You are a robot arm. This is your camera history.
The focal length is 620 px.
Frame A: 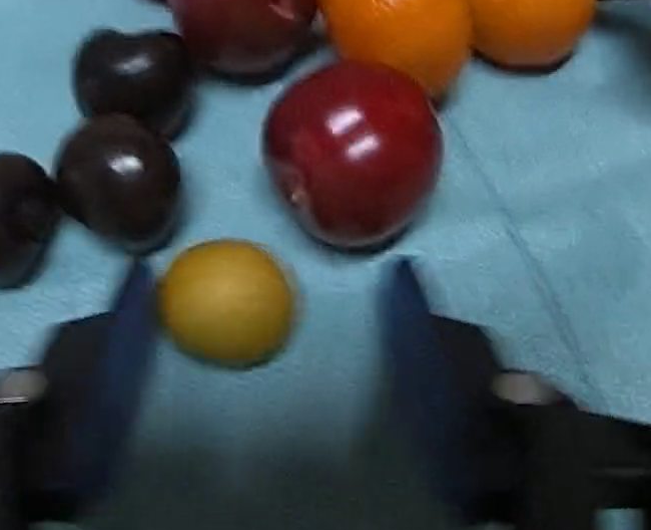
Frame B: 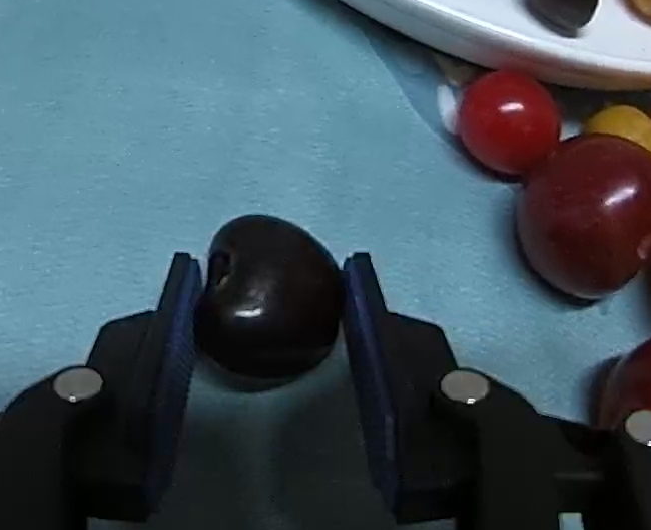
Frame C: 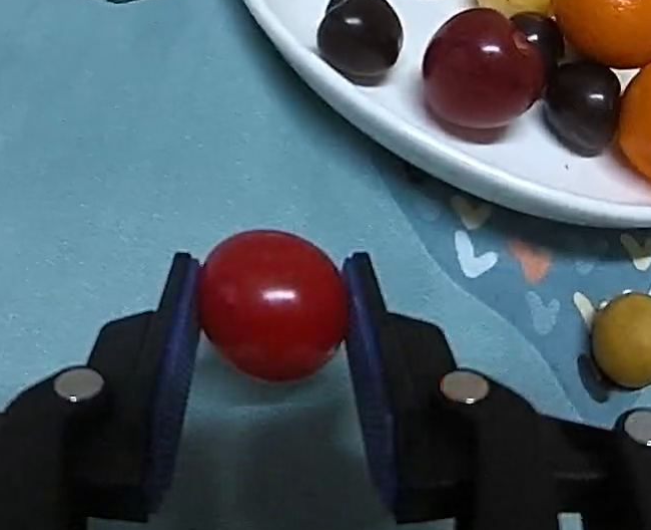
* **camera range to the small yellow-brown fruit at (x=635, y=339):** 0.156 meters
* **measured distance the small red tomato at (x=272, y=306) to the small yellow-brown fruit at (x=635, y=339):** 0.106 meters
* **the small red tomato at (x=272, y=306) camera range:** 0.112 meters
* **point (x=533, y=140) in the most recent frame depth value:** 0.206 meters
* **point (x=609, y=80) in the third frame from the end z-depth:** 0.166 meters
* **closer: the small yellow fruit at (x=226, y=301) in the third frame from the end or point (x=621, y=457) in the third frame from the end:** point (x=621, y=457) in the third frame from the end
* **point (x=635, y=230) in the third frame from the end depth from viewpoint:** 0.143 meters
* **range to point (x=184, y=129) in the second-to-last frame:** 0.158 meters
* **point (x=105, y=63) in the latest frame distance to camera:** 0.193 meters
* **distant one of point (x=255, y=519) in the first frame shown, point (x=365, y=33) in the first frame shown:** point (x=365, y=33) in the first frame shown
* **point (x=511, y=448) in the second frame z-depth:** 0.075 meters
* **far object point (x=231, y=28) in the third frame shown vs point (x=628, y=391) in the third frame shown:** point (x=231, y=28) in the third frame shown
